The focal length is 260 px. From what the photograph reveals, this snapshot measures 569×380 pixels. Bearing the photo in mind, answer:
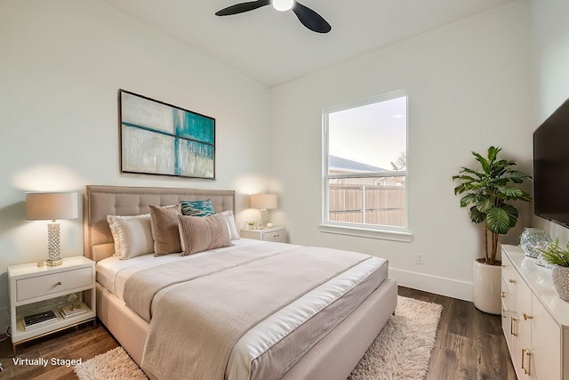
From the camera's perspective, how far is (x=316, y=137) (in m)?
3.93

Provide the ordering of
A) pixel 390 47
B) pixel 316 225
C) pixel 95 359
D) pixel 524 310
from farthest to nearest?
pixel 316 225 > pixel 390 47 > pixel 95 359 > pixel 524 310

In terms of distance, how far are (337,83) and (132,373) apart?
3.80m

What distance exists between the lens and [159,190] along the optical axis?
9.41ft

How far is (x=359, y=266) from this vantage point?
6.64ft

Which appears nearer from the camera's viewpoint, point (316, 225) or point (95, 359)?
point (95, 359)

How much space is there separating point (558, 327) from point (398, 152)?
255 centimetres

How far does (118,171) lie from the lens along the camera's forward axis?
8.69 feet

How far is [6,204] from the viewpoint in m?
2.02

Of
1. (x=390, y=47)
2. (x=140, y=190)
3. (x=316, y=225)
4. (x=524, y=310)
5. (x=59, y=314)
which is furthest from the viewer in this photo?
(x=316, y=225)

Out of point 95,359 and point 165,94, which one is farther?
point 165,94

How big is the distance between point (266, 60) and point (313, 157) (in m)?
1.53

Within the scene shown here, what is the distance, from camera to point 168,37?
10.00 ft

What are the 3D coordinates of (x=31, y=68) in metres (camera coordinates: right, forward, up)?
(-2.10, 2.13, 1.01)

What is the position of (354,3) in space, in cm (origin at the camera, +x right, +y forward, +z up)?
(68, 250, 182)

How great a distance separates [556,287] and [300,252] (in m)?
1.63

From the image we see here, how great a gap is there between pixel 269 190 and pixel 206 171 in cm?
131

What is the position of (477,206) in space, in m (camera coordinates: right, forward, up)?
(1.77, 2.36, -0.15)

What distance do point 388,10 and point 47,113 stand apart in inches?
130

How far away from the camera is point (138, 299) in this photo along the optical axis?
5.34ft

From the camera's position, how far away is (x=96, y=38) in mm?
2480

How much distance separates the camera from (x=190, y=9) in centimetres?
261

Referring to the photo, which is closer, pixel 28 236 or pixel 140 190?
pixel 28 236
